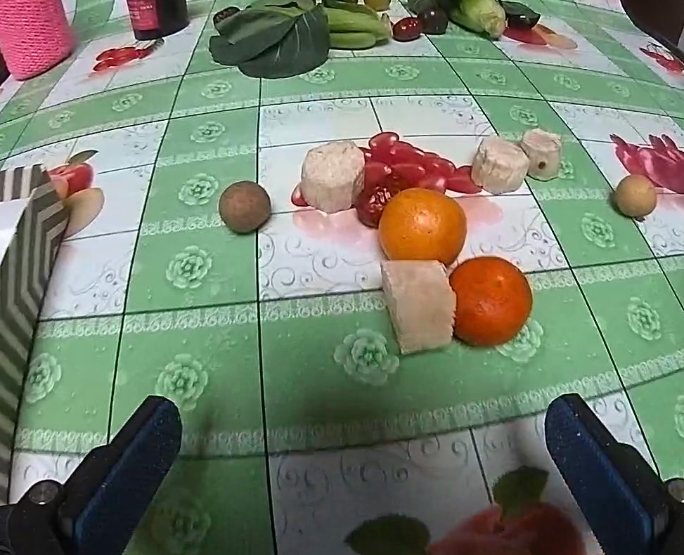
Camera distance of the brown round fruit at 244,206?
I'd say 6.9 in.

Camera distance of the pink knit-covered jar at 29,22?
I'd say 10.7 in.

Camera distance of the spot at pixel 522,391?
I'd say 5.6 in.

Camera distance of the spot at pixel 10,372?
I'd say 5.1 in.

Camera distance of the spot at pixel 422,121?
I'd say 9.3 in.

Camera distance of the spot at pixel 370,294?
I'd say 6.6 in.

